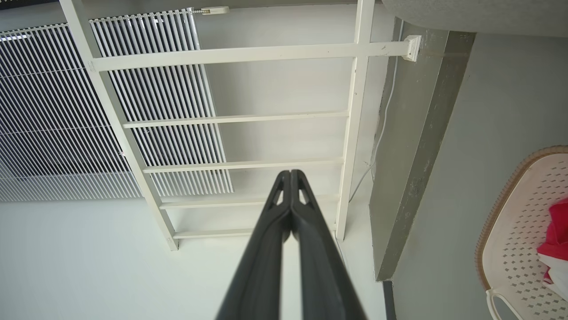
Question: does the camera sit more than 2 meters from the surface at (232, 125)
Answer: no

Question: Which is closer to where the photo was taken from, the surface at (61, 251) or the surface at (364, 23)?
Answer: surface at (364, 23)

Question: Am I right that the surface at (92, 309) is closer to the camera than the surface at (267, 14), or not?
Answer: no

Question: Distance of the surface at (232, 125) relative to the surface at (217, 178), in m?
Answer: 0.265

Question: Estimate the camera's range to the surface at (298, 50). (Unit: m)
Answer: 0.649

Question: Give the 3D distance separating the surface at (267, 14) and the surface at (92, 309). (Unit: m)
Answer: 1.596

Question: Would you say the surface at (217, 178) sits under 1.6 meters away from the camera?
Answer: yes

